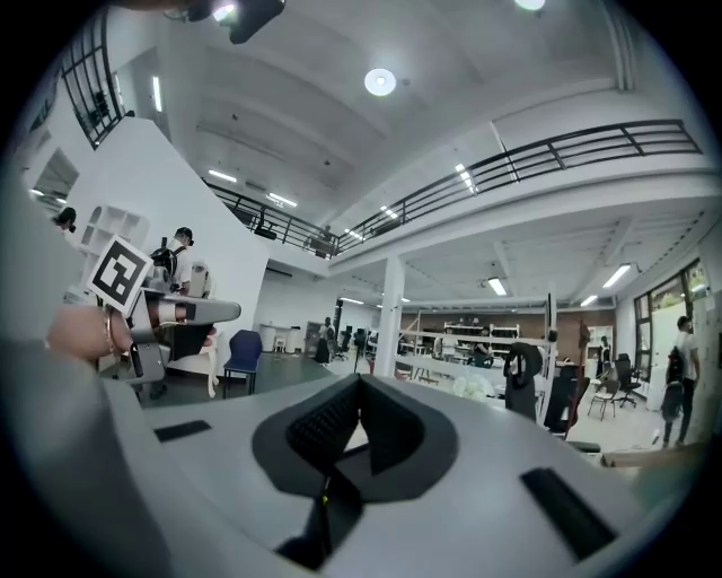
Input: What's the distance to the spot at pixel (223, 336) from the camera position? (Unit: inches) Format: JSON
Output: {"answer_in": 78.4}
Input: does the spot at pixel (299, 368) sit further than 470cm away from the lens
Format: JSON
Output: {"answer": false}
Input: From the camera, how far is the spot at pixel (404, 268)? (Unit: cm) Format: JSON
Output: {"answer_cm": 283.8}
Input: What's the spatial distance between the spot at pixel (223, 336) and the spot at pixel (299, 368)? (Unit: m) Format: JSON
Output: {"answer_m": 2.174}
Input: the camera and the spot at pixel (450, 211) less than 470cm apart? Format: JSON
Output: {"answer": true}
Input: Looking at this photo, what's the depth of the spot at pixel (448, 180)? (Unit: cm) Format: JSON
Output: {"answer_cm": 245.6}
